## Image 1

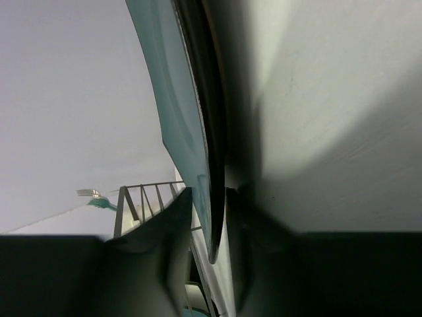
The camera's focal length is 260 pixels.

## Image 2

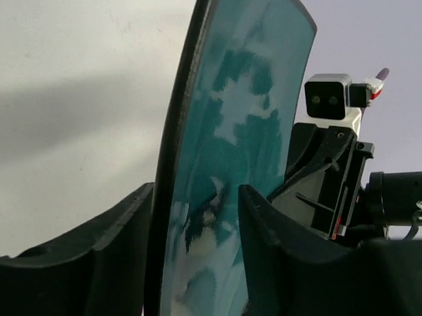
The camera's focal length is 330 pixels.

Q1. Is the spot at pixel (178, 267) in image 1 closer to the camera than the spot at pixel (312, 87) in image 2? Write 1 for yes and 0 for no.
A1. 1

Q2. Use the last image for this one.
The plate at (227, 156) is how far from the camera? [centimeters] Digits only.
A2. 14.5

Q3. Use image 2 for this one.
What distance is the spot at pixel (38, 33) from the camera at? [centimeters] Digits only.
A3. 35.4

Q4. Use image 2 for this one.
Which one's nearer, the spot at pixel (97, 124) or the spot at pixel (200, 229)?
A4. spot at pixel (200, 229)

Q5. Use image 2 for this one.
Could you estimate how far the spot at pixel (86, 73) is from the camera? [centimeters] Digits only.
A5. 40.7

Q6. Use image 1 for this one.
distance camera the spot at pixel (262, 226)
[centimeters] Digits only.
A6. 8.8

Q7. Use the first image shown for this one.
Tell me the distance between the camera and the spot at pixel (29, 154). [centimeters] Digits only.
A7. 42.3

